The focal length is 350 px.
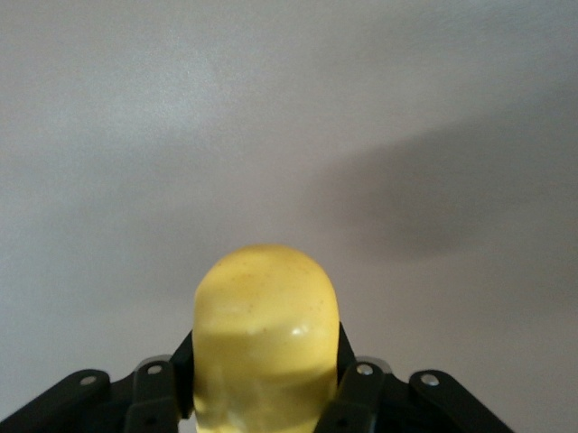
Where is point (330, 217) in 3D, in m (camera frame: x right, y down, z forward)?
(0.031, -0.002, 0.274)

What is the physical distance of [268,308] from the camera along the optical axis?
120 mm

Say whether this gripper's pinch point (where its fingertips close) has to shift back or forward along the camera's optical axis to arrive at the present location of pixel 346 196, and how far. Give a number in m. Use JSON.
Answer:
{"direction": "forward", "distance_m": 0.102}

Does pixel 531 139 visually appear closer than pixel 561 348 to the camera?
Yes

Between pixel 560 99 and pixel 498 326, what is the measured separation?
0.180 m

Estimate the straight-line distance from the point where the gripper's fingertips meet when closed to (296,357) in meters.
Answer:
0.050

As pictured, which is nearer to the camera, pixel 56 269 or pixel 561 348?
pixel 561 348

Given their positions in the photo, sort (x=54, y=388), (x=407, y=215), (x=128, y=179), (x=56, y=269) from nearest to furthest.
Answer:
(x=54, y=388) < (x=407, y=215) < (x=128, y=179) < (x=56, y=269)

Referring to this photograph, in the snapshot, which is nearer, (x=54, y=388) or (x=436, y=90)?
(x=54, y=388)

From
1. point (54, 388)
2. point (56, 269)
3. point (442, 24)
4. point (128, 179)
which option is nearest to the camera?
point (54, 388)

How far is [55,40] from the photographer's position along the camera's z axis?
0.251 metres

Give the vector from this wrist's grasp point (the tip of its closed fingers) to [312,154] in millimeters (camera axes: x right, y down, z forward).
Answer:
(26, -110, 93)

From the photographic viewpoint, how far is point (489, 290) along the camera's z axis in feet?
0.915

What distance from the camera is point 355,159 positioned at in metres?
0.254

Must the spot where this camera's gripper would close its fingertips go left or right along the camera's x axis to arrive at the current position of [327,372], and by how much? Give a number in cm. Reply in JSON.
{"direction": "right", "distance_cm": 2.3}

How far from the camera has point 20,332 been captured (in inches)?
14.85

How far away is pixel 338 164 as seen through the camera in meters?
0.257

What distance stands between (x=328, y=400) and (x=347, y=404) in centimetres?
3.6

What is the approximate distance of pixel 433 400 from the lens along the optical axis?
0.321 ft

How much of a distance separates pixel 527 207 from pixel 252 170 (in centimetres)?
20.3

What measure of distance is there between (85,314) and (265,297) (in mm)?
315

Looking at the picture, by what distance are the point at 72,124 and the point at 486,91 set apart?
0.304m

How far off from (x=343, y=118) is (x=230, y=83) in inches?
3.27

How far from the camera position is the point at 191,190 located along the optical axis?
28.3cm

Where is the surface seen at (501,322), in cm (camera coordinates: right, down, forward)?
(17.5, 8.5, 28.9)

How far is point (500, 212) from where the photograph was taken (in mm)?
254

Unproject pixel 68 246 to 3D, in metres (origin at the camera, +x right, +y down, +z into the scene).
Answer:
(-0.208, 0.025, 0.323)
